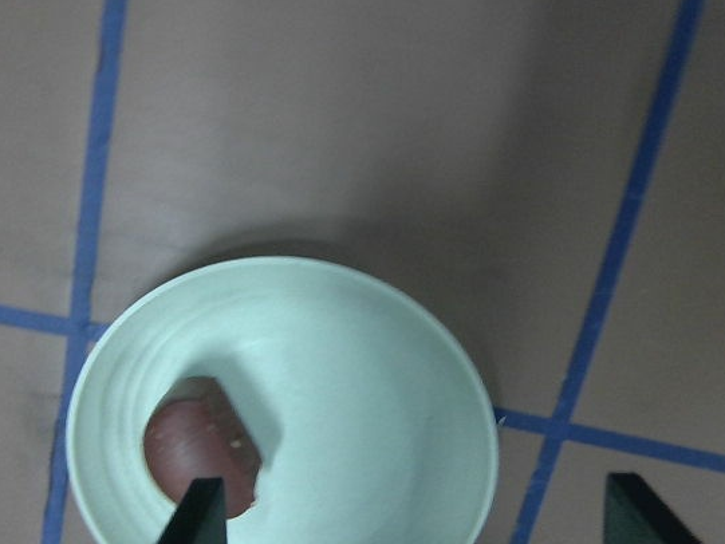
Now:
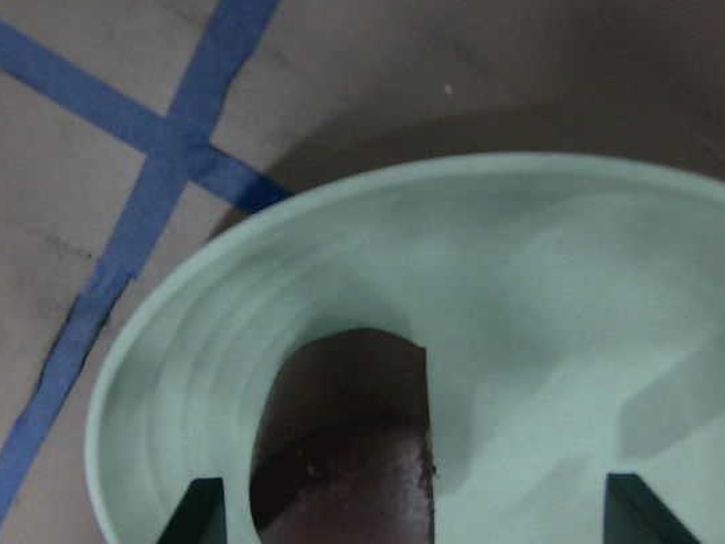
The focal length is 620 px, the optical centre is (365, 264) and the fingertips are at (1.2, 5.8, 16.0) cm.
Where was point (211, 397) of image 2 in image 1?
[135, 449]
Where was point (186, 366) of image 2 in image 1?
[114, 433]
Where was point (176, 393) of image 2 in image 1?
[115, 451]
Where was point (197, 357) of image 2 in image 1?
[118, 425]
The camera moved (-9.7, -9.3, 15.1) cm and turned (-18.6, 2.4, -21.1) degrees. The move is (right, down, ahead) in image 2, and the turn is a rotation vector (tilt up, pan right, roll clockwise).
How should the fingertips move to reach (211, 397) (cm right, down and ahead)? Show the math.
In image 1: (135, 449)
Lens distortion: small
Without the rotation = (135, 449) rotated by (18.6, -2.4, 21.1) degrees = (96, 150)
Parallax in y = 150 - 397 = -247 px
Pixels from centre = 150 - 264 = -114 px
Depth = (focal length * move down - pixels from centre * move ahead) / parallax = (620 * (-9.3) - (-114) * 15.1) / (-247) = (-5766 - (-1721.4)) / (-247) = -4044.6 / (-247) = 16.4 cm
Right of the camera = (x - centre x) * depth / focal length = (211 - 365) * 16.4 / 620 = -4.1 cm
Down from the camera = (y - centre y) * depth / focal length = (397 - 264) * 16.4 / 620 = 3.5 cm
Offset = (right, down, depth) - fingertips = (-4.1, 3.5, 16.4) - (1.2, 5.8, 16.0) = (-5.3, -2.3, 0.4) cm
Would the fingertips close on that exact spot? no
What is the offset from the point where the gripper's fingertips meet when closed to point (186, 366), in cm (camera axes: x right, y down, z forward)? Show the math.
In image 1: (114, 433)
Lens distortion: small
Without the rotation = (114, 433) rotated by (18.6, -2.4, 21.1) degrees = (79, 127)
Parallax in y = 127 - 366 = -239 px
Pixels from centre = 127 - 264 = -137 px
Depth = (focal length * move down - pixels from centre * move ahead) / parallax = (620 * (-9.3) - (-137) * 15.1) / (-239) = (-5766 - (-2068.7)) / (-239) = -3697.3 / (-239) = 15.5 cm
Right of the camera = (x - centre x) * depth / focal length = (186 - 365) * 15.5 / 620 = -4.5 cm
Down from the camera = (y - centre y) * depth / focal length = (366 - 264) * 15.5 / 620 = 2.5 cm
Offset = (right, down, depth) - fingertips = (-4.5, 2.5, 15.5) - (1.2, 5.8, 16.0) = (-5.7, -3.3, -0.5) cm
Would the fingertips close on that exact spot? no
